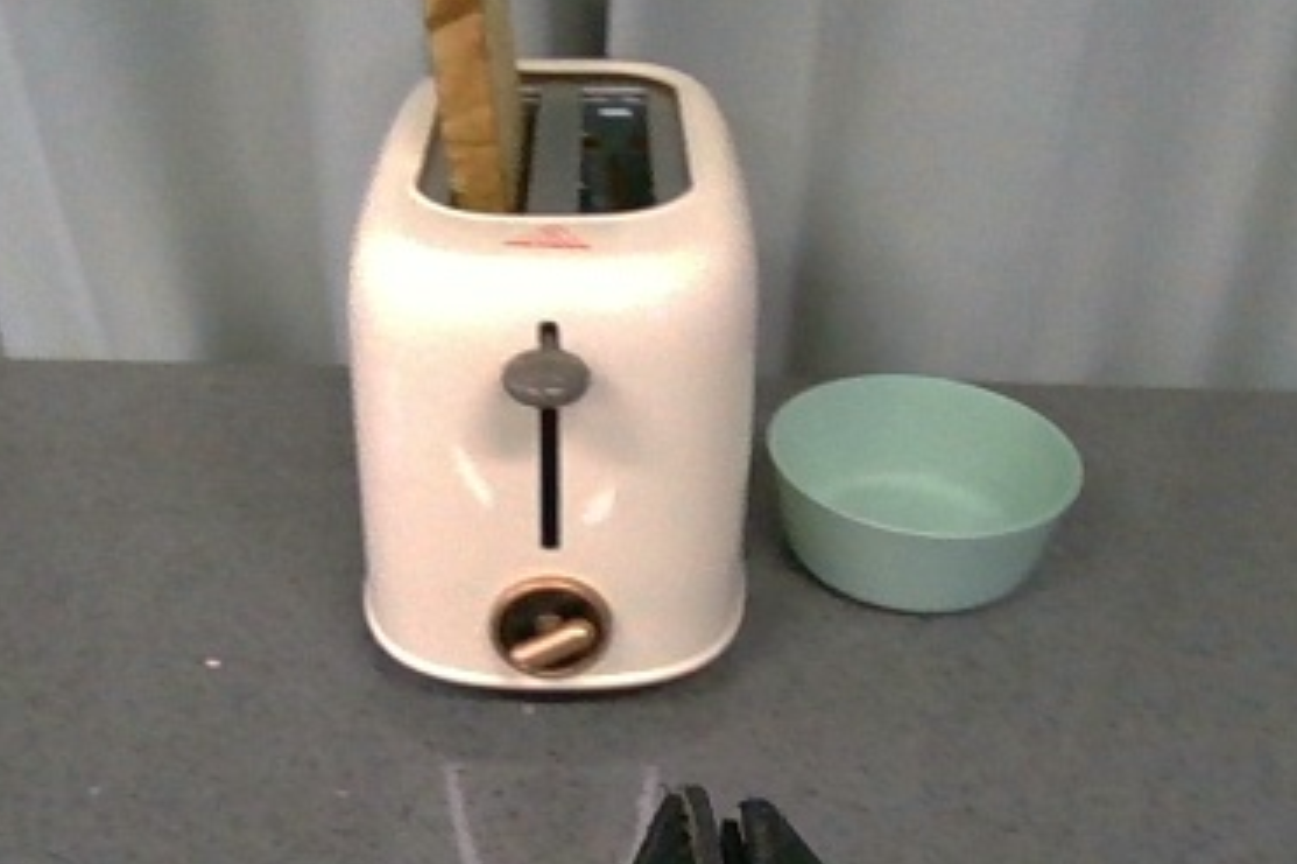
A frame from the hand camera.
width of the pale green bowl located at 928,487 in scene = 12 centimeters.
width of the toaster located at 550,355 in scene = 12 centimeters.
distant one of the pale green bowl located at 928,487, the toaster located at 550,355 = The pale green bowl.
